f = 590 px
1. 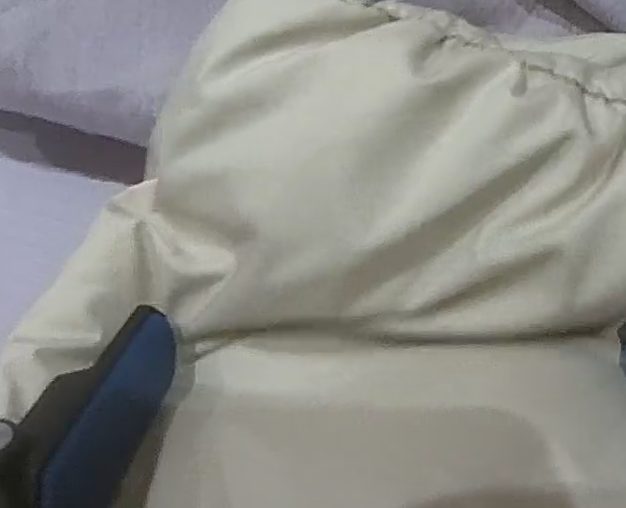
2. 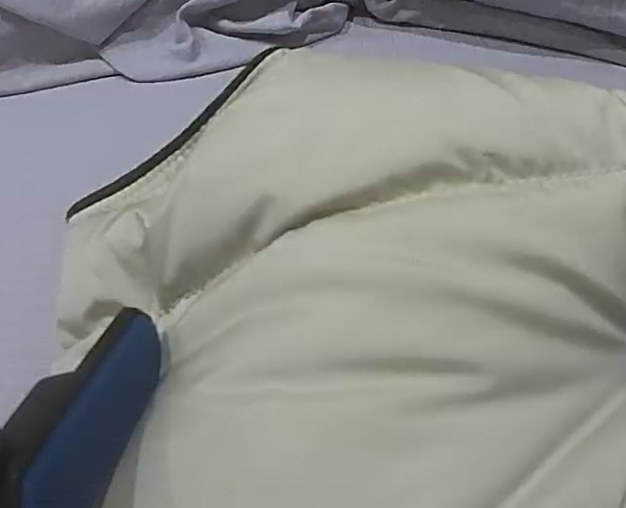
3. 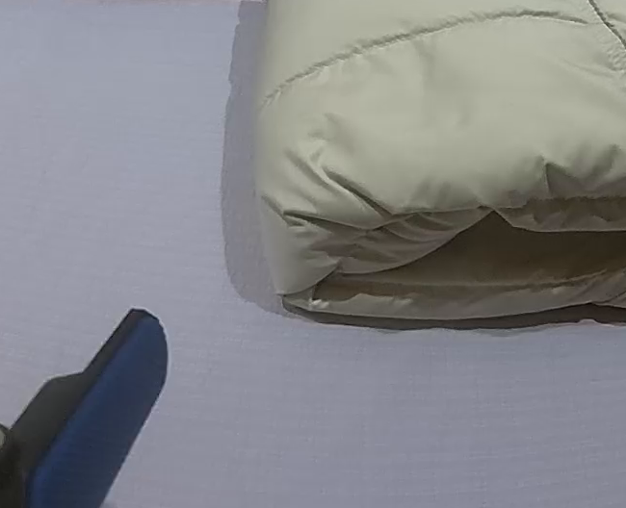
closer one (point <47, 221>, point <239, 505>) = point <239, 505>
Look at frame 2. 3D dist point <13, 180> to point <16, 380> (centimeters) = 11.0
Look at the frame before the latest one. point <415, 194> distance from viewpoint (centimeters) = 11.3
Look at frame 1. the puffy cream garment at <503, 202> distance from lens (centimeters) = 10.8
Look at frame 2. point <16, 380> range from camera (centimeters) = 20.2
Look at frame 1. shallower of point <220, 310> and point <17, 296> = point <220, 310>
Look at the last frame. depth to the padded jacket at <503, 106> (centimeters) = 20.7
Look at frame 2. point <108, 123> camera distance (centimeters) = 28.8
